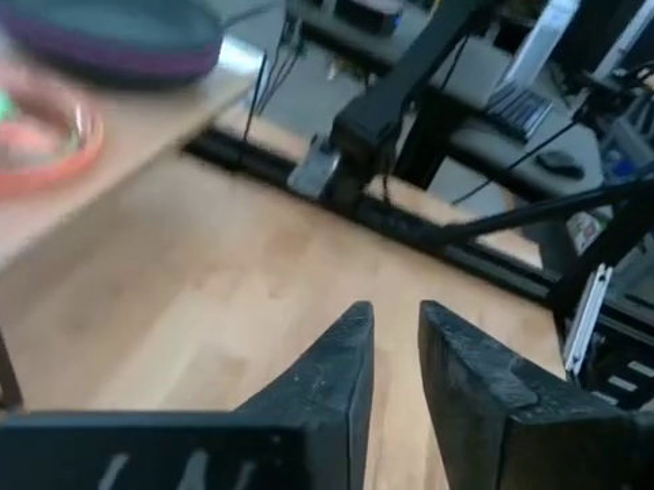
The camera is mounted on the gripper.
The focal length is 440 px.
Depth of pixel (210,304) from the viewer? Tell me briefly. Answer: The depth is 45.9 centimeters.
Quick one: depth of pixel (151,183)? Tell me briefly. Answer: I'd say 57.0 centimeters.
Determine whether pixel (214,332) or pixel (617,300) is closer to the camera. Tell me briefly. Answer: Pixel (214,332), I think.
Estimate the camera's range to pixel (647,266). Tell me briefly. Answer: It's roughly 205.2 centimeters from the lens.
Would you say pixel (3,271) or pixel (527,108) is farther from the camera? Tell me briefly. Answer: Pixel (527,108), it's more distant.
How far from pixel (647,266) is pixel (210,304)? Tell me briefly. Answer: Approximately 233.4 centimeters.
